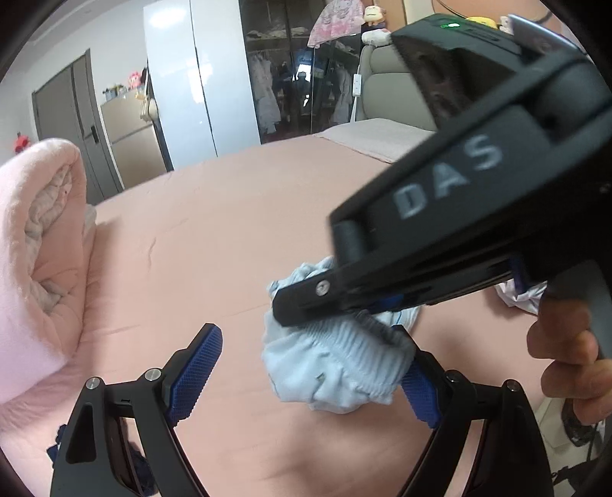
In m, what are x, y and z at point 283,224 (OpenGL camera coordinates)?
(-0.038, 0.068, -0.475)

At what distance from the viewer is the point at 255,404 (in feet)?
0.699

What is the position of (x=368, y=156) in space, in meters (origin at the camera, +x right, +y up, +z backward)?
(0.243, 0.370, -0.781)

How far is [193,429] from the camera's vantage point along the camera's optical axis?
0.614 ft

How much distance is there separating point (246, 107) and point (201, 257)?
1725mm

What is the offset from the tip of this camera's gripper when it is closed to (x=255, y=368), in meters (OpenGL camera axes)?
(-0.054, -0.093, -0.118)

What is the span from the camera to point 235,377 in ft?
0.784

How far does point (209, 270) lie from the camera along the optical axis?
0.388 metres

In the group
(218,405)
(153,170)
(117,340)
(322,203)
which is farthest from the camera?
(153,170)

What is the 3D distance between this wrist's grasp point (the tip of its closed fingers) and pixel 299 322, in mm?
18

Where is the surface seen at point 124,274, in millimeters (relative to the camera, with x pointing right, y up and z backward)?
(-389, -35, -409)

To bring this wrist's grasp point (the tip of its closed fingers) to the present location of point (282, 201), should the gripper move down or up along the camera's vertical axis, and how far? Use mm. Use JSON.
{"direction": "up", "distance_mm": 173}

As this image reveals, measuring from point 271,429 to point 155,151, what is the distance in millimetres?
2082

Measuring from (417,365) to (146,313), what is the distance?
1.290 ft

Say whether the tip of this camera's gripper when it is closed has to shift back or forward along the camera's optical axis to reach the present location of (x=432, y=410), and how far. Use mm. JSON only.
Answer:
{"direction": "back", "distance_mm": 68}

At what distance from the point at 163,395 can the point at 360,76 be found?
1.579 meters

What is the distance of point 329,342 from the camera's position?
0.365 ft

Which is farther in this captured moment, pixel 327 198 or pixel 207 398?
pixel 327 198

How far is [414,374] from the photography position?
86 millimetres

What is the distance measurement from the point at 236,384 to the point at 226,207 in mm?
451

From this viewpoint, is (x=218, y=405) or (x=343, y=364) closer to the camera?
(x=343, y=364)

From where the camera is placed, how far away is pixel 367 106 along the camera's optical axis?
3.722 feet

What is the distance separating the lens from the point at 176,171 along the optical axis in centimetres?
95.8

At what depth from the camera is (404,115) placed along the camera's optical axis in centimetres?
92.5

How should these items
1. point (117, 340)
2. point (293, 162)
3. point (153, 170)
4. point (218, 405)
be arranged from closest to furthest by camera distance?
point (218, 405) < point (117, 340) < point (293, 162) < point (153, 170)

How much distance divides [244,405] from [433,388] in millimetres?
213

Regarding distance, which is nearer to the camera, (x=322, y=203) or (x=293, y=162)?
(x=322, y=203)
